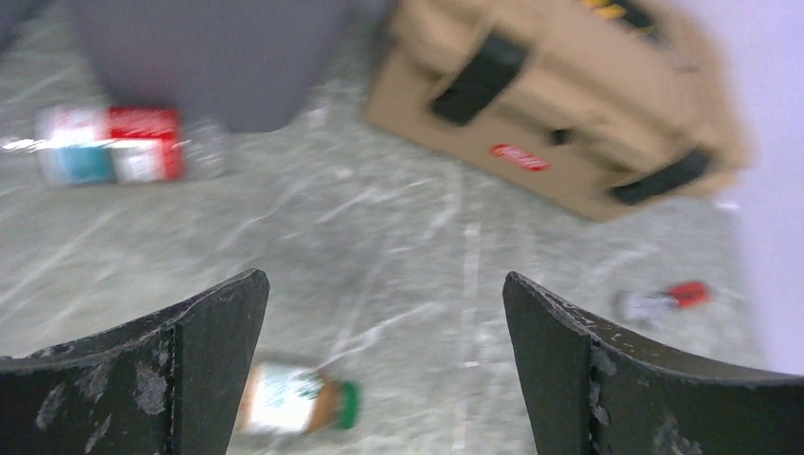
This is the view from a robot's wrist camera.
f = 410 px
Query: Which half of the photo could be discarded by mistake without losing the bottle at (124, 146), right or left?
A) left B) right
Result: B
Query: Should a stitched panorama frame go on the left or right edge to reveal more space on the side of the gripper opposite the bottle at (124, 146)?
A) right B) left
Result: A
